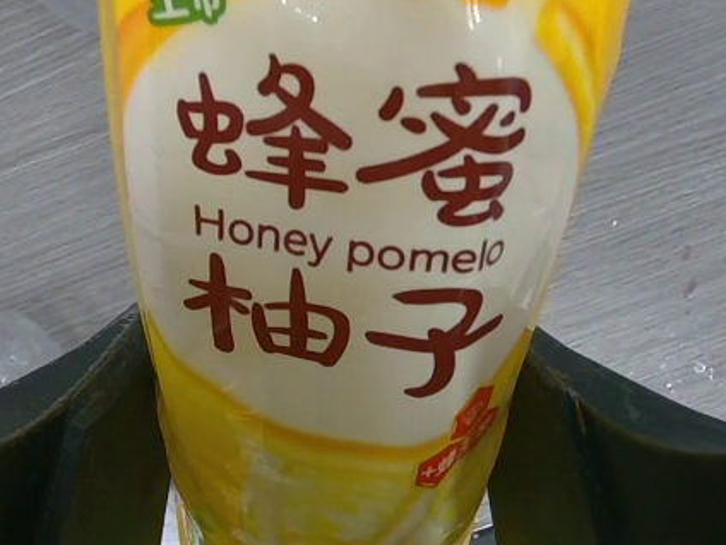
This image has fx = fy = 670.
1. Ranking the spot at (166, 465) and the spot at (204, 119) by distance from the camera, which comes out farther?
The farther one is the spot at (166, 465).
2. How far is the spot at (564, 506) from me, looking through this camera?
Maybe 90 millimetres.
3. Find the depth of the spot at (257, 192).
It's 73 millimetres away.
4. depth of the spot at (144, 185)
The spot at (144, 185) sits about 78 millimetres away.
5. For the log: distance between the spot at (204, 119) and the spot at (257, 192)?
Just about 10 millimetres.
